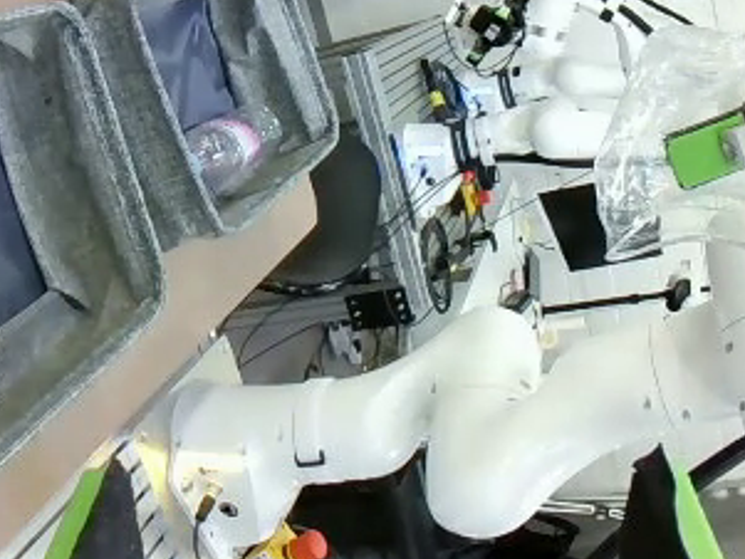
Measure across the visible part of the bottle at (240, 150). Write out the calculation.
Real size ~ 5.9 cm
Endpoints: (223, 116), (252, 174)
Size in pixels = sqrt((252 - 223)**2 + (174 - 116)**2) = 65 px
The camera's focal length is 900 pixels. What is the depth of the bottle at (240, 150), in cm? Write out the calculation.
Distance = focal length * real size / size in pixels = 900 * 5.9 / 65 = 81.7 cm
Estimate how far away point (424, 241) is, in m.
2.110
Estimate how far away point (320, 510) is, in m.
2.593
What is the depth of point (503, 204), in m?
2.632
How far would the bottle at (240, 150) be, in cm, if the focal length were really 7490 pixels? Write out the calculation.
Distance = focal length * real size / size in pixels = 7490 * 5.9 / 65 = 679.9 cm
